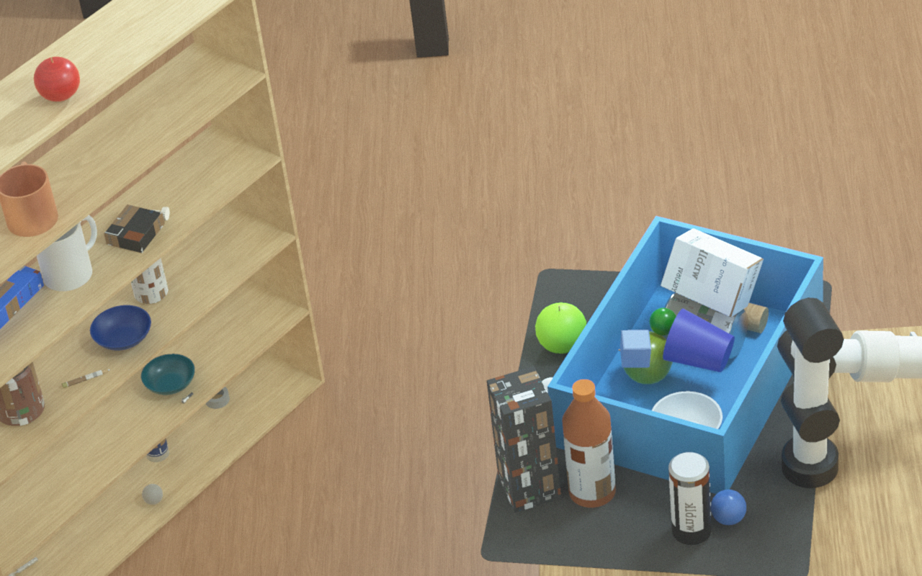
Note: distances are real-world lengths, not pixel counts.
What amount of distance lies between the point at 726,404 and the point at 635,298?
223mm

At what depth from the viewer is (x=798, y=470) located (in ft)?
11.079

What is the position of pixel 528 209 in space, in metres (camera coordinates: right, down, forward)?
(0.143, -0.166, 5.285)

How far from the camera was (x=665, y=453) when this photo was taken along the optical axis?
339.6 cm

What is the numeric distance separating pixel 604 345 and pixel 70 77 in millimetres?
1071

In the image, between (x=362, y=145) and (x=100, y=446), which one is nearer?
(x=100, y=446)

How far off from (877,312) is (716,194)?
49.1 cm

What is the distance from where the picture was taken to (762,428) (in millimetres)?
3486

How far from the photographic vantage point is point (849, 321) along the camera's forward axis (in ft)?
16.220

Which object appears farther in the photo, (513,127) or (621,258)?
(513,127)

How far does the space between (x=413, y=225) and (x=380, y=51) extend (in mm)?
626

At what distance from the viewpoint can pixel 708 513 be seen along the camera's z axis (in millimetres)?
3309

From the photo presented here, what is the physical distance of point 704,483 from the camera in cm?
326.3

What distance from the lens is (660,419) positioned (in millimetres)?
3354

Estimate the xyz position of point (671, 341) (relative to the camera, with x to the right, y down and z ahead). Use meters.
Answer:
(0.295, 0.075, 3.471)

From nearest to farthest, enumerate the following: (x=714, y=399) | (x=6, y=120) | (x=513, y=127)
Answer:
(x=714, y=399) < (x=6, y=120) < (x=513, y=127)

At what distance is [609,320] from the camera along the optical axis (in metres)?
3.558

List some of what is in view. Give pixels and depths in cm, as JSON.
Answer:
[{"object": "bottle", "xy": [588, 448], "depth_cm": 332.7}, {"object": "cube", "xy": [635, 348], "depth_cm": 346.5}]
